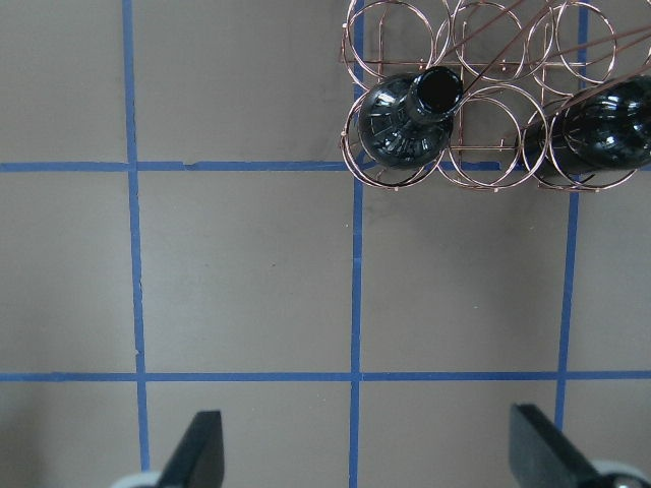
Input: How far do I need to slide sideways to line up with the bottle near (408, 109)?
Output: Right: 0.035 meters
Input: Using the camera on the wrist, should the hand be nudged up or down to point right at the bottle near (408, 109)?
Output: Up
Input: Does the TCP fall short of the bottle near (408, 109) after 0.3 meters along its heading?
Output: No
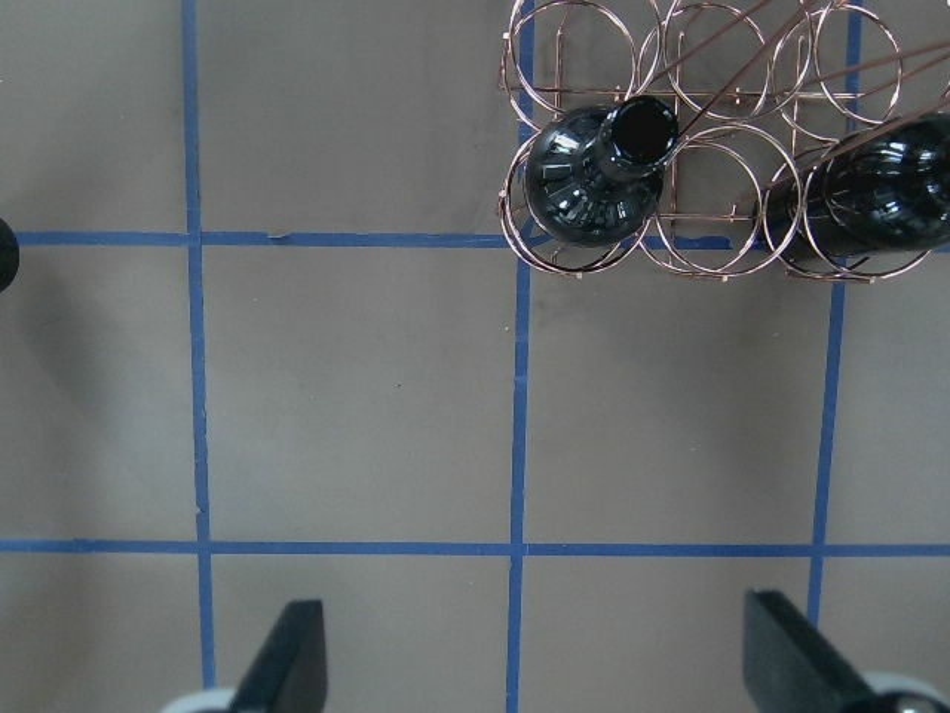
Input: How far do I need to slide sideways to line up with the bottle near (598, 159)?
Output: Right: 0.036 meters
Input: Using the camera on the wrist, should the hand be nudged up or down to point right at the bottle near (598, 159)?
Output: Up
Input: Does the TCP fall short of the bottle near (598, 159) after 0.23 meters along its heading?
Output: No
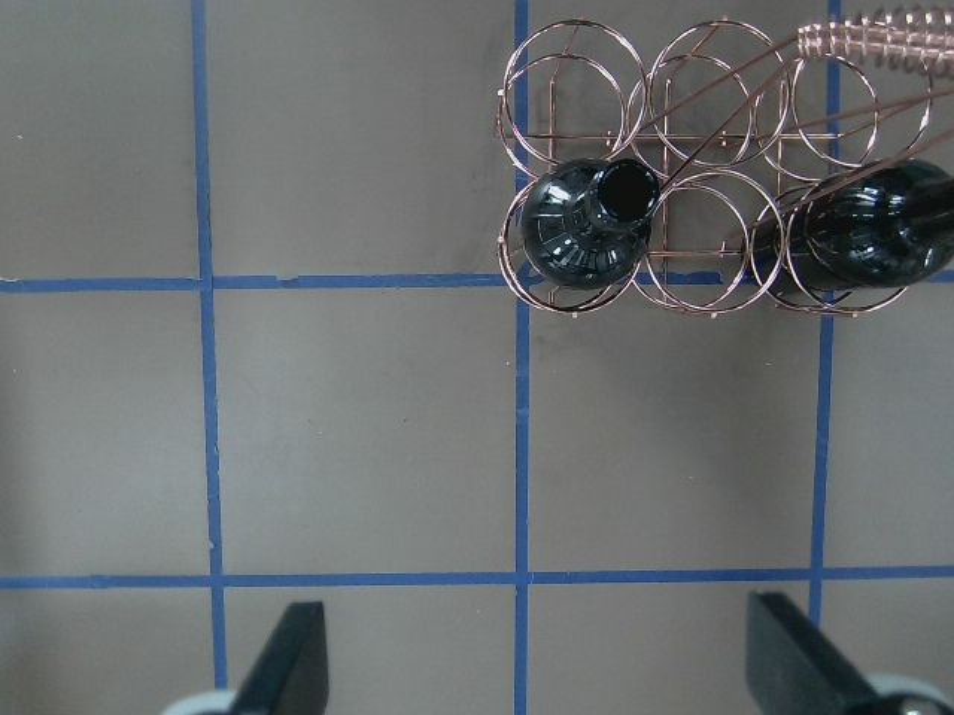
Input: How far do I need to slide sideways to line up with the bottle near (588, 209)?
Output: Right: 0.035 meters
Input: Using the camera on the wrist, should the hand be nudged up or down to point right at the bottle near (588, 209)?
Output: Up
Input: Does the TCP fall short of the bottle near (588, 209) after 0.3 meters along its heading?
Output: No
